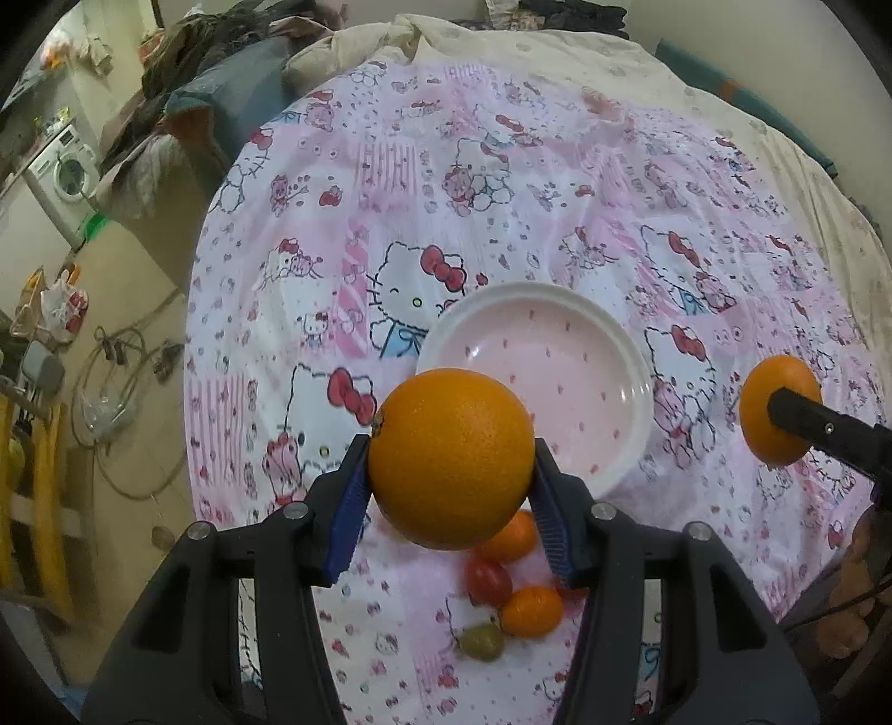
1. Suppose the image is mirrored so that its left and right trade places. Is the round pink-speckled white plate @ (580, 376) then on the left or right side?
Left
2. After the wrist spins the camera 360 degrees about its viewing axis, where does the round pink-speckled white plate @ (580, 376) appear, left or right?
Right
